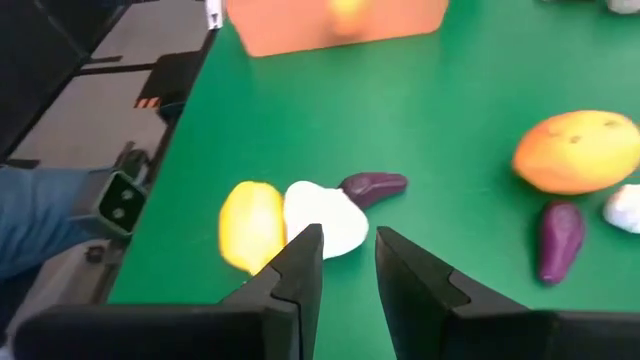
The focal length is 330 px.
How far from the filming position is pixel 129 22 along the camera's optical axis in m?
2.391

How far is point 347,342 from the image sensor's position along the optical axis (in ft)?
0.676

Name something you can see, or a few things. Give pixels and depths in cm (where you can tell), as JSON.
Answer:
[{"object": "garlic bulb", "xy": [321, 219]}, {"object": "lemon", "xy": [250, 225], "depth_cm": 21.3}, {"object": "eggplant", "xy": [375, 185], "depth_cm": 25.0}]

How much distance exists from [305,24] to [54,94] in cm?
228.9

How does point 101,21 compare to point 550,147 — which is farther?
point 101,21

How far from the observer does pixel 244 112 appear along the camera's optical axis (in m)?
0.345

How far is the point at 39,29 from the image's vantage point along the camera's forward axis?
6.144 ft

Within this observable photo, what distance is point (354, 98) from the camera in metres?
0.334

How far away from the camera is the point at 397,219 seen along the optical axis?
9.85 inches

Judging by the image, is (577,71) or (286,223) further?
(577,71)

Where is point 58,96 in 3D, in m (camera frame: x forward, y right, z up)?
(1.957, -1.601, 0.520)

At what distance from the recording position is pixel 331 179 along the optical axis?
0.917ft

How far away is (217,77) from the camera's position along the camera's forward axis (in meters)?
0.387

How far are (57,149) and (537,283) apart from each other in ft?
6.960

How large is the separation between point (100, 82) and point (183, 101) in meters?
2.074

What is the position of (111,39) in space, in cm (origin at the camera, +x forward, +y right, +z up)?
(227.8, -148.6, 101.1)

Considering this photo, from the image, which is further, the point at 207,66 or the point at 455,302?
the point at 207,66

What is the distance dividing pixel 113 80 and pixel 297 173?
219.0 centimetres
